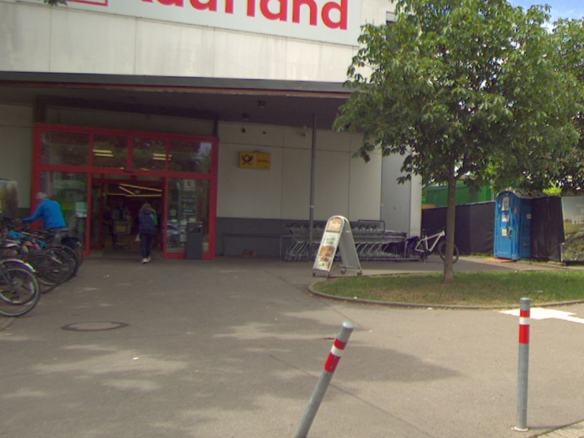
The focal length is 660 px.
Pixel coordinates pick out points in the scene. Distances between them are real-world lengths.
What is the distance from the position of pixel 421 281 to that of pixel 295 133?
10.6 m

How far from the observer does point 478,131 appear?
1217 centimetres

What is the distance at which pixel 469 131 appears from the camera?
40.9 feet

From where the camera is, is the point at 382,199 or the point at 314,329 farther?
the point at 382,199

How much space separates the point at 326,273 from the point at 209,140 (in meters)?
7.10

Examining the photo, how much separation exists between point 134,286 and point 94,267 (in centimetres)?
381

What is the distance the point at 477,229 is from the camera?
23.1 m

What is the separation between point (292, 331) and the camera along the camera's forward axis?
27.7 feet

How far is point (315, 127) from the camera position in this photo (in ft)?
75.9

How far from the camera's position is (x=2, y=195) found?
1791cm

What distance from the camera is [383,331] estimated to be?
8.38m

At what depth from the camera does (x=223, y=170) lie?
888 inches

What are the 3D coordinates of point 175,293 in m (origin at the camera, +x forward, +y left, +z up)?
(12.38, 2.05, -1.28)

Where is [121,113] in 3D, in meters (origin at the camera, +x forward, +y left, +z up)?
(21.90, 5.24, 3.16)

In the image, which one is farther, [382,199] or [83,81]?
[382,199]

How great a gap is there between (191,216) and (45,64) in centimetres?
628

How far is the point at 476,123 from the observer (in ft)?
42.3

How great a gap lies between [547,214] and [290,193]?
28.4 feet

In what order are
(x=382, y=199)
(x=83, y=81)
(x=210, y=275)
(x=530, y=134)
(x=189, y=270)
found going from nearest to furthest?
(x=530, y=134) → (x=210, y=275) → (x=189, y=270) → (x=83, y=81) → (x=382, y=199)

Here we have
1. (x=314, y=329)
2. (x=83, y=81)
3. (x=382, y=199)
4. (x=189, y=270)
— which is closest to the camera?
(x=314, y=329)

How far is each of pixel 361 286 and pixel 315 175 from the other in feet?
24.1

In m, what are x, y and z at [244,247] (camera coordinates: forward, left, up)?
(22.48, 1.51, -0.92)
